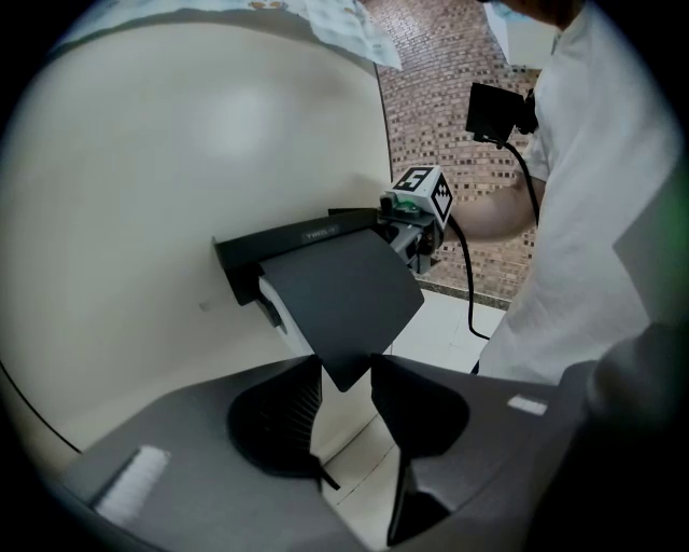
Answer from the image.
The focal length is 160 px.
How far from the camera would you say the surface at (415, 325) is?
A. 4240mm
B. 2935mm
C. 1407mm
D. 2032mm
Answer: C
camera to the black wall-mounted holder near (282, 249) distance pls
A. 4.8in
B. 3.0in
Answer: A
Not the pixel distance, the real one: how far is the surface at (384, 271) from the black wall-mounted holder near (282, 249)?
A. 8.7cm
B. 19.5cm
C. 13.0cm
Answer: A
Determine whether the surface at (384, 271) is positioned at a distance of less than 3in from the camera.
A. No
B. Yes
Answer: A
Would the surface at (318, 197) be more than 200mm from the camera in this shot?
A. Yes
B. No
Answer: A
